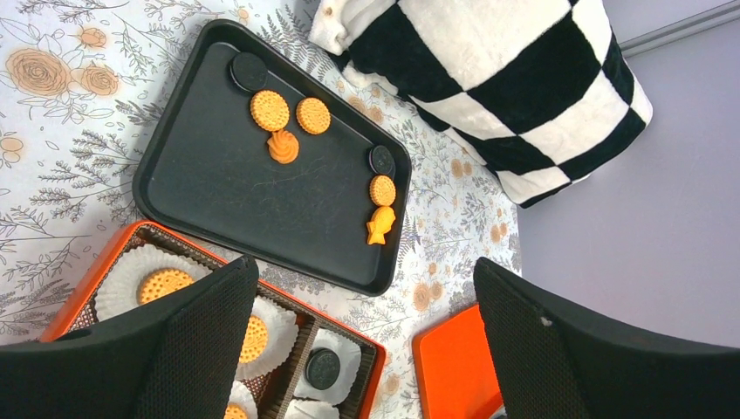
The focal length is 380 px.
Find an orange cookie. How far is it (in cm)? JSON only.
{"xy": [268, 105], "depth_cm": 44.3}
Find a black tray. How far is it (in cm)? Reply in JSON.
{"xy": [286, 213], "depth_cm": 45.8}
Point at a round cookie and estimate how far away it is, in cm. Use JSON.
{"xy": [165, 281], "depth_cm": 34.1}
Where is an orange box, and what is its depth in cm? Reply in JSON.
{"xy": [273, 386], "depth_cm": 39.6}
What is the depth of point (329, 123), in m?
0.504
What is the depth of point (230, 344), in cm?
12.1
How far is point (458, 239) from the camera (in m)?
0.707
